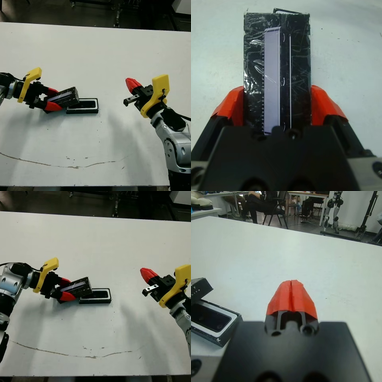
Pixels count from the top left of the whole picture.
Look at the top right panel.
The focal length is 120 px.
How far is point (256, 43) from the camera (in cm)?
11.5
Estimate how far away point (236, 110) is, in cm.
9.1
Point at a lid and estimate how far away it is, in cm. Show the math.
Pixel: (276, 59)
Edge pixels: (244, 73), (310, 73)
Size in pixels = 310 - 244 = 66 px
Actual size ≈ 6.2 cm
Depth = focal length * actual size / size in pixels = 120 * 6.2 / 66 = 11.3 cm
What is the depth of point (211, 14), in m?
0.171
